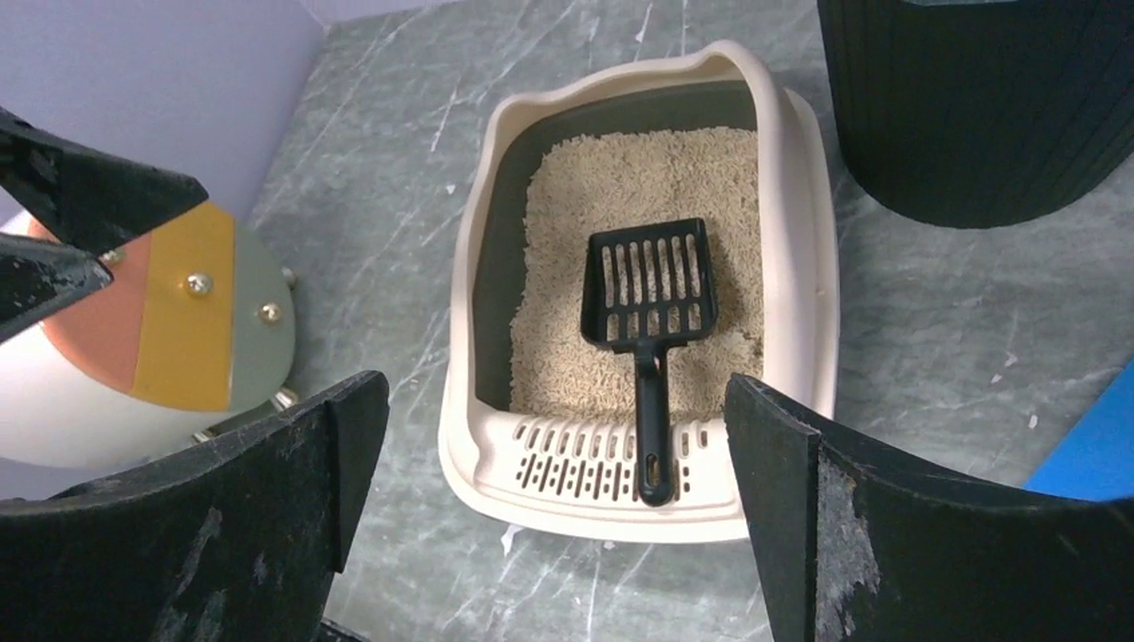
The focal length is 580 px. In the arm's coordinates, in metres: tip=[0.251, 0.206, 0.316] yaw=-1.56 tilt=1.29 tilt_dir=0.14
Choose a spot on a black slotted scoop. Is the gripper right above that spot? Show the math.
Black slotted scoop: at (647, 277)
Where the gripper would land: (746, 499)
Gap right in the picture ≈ -0.056 m
Gap up in the picture ≈ 0.173 m
Picture right, in the arm's axes = (cos(yaw), sin(yaw)) = (cos(-1.56), sin(-1.56)) = (0.011, -1.000)
Picture up, in the arm's axes = (-sin(yaw), cos(yaw)) = (1.000, 0.011)
Move = gap right * picture right + gap up * picture up = -0.056 * (0.011, -1.000) + 0.173 * (1.000, 0.011) = (0.172, 0.058) m
Target = tip + move = (0.251, 0.206) + (0.172, 0.058) = (0.423, 0.264) m
Distance to move = sqrt(0.172^2 + 0.058^2) = 0.182 m
Lined up (within 0.02 m)? 0.182 >= 0.02, so no
